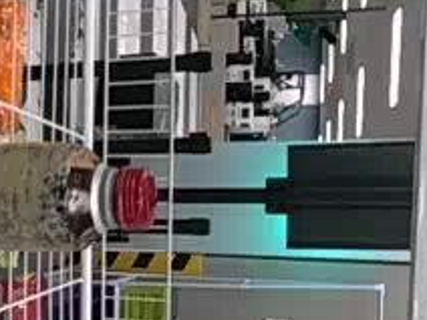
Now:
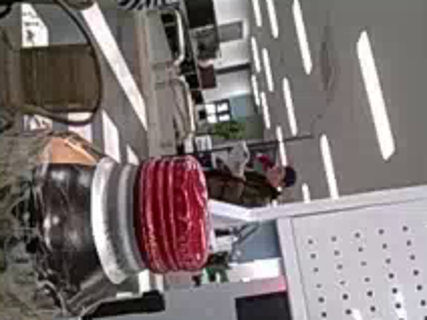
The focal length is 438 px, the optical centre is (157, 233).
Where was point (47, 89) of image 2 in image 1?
out of view
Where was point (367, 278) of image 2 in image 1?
out of view
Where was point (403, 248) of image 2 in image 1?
out of view
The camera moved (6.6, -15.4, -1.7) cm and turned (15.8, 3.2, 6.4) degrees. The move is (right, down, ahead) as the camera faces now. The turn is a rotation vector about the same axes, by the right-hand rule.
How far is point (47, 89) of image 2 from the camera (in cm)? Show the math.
Same point in image 1: out of view, so can't triangulate
Depth by eye: about 180.7 cm
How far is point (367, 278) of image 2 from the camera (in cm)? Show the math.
Same point in image 1: out of view, so can't triangulate
Depth by eye: about 46.5 cm
